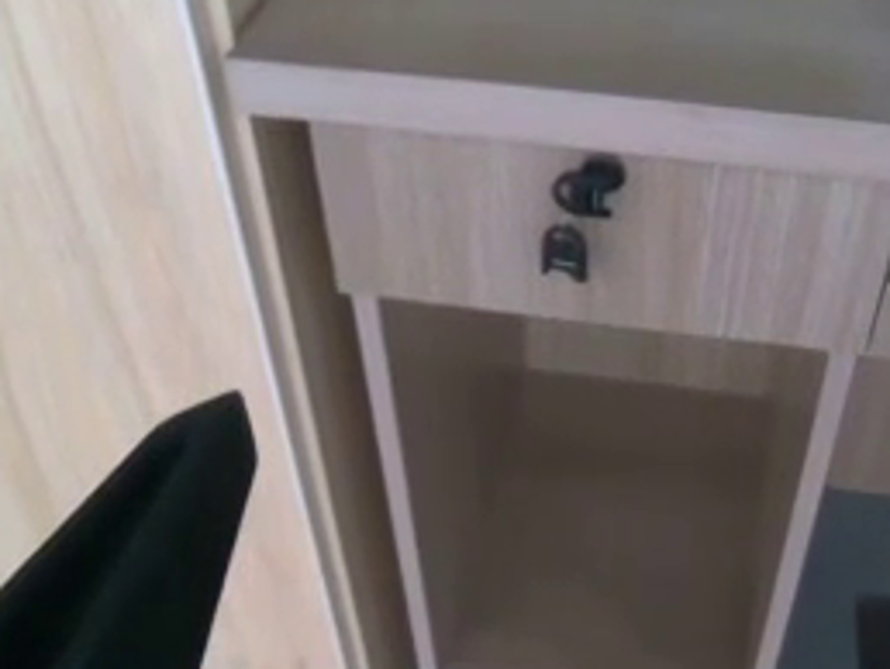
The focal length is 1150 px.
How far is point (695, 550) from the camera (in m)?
1.036
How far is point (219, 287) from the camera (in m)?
0.621
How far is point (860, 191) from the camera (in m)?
0.538
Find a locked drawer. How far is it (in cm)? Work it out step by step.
Position in the image: (488, 225)
Edges: (327, 208), (886, 270)
Size in the image = sqrt((886 - 327)**2 + (270 - 208)**2) = 562 px
True size ~ 28.3 cm
Depth = focal length * true size / size in the image = 1150 * 28.3 / 562 = 57.9 cm
